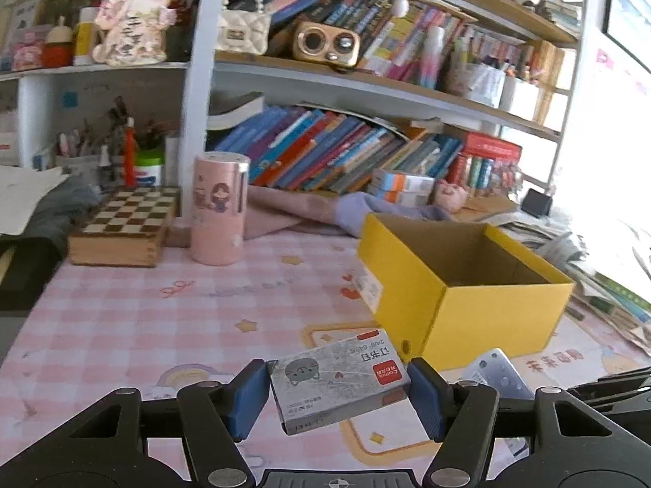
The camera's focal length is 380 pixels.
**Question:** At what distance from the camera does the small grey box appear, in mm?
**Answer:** 134 millimetres

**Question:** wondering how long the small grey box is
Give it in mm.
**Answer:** 49 millimetres

